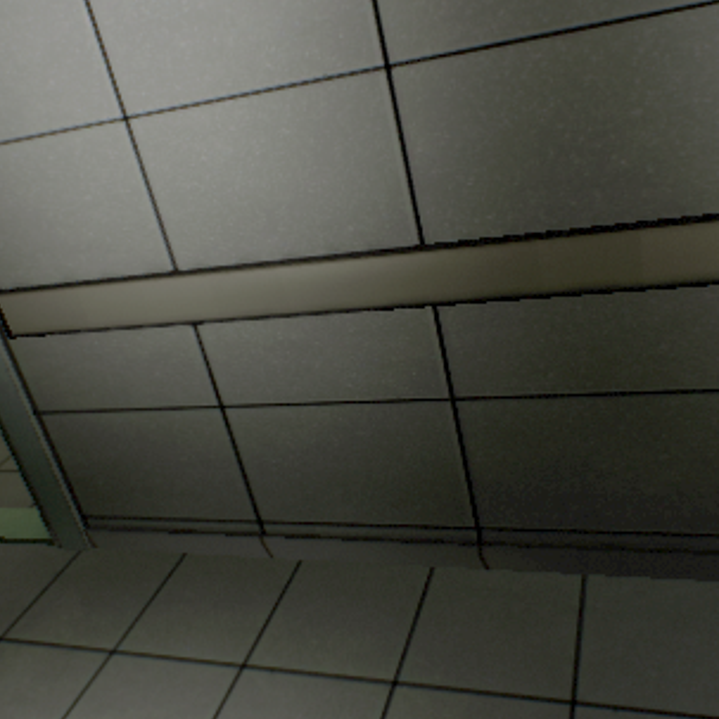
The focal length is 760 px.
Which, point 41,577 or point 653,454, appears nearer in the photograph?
point 653,454

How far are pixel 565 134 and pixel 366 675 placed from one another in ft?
5.31

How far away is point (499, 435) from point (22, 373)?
5.79ft

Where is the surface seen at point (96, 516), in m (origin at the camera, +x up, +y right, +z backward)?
(-0.62, -1.05, -3.11)

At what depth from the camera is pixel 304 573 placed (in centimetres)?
275

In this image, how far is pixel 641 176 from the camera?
5.96 ft

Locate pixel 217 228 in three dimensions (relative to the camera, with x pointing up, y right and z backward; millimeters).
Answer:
(398, -426, -2278)

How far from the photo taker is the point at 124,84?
2.15 meters

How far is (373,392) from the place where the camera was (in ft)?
7.81

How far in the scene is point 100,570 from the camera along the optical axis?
119 inches

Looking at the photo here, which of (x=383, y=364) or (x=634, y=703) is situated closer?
(x=634, y=703)

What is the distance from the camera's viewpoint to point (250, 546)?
2870 mm

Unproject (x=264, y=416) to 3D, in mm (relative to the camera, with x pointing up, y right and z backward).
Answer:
(-185, -316, -2571)

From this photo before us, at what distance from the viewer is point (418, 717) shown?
211 centimetres

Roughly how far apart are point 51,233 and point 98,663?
1.42m

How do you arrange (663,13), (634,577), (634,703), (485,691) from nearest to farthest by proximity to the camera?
(663,13) < (634,703) < (485,691) < (634,577)

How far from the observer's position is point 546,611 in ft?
7.66

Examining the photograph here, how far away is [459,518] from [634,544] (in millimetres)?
546

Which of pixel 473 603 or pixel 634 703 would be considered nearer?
pixel 634 703

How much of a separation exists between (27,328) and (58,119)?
0.77 meters

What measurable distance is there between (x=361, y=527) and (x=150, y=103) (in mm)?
1539

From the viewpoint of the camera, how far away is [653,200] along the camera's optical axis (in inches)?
72.3

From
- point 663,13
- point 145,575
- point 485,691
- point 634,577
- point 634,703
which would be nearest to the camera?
point 663,13
